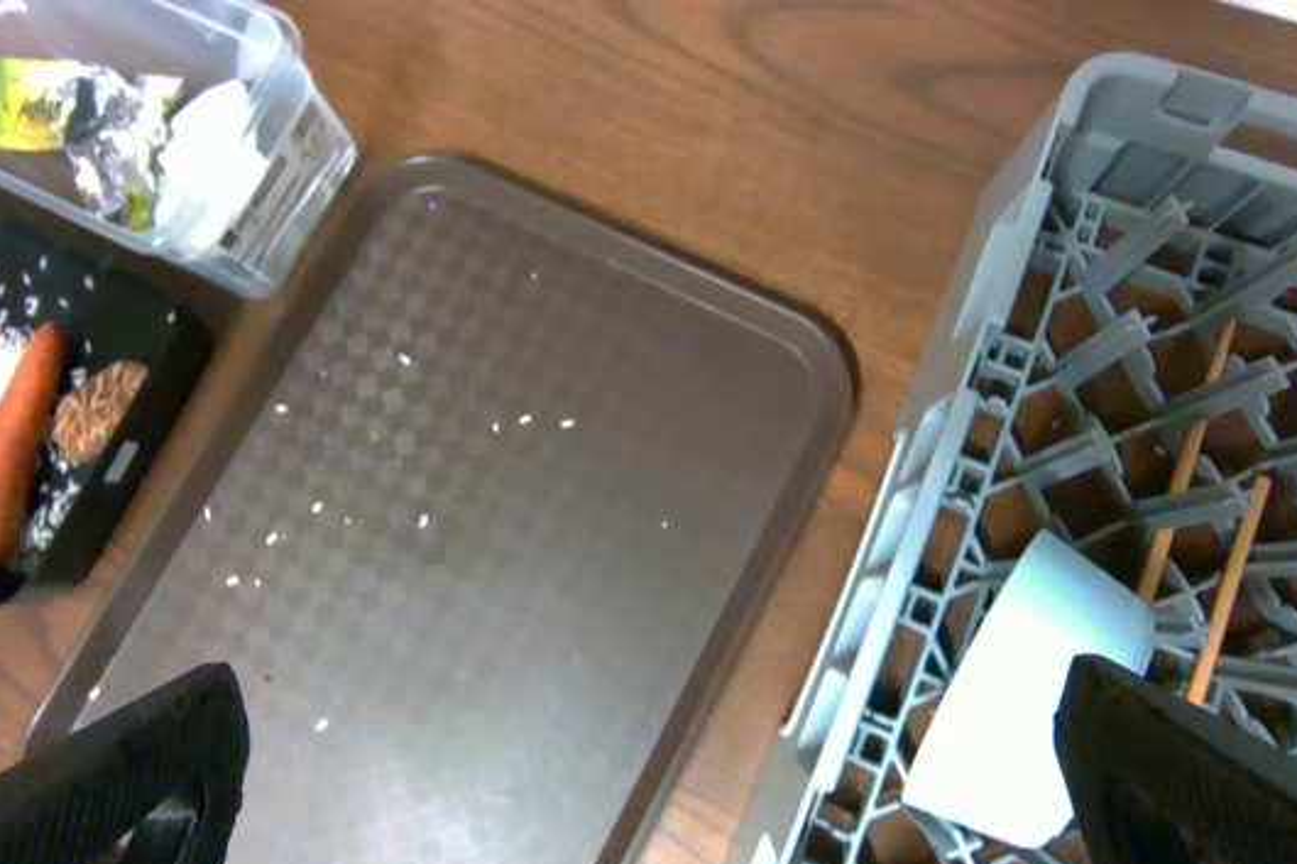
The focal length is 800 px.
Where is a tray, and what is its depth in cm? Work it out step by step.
Position in the image: (495, 527)
Opposite edges: (240, 446), (710, 698)
Size in the image = √((710 - 240)² + (698 - 446)²) = 533 px
Real size ≈ 28.4 cm
Depth = focal length · real size / size in the image = 800 · 28.4 / 533 = 42.6 cm
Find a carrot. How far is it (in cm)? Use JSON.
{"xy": [1, 476], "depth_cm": 41.9}
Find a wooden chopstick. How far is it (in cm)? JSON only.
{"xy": [1261, 480], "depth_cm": 35.7}
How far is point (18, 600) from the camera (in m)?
0.42
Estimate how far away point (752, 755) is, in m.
0.38
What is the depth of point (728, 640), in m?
0.39
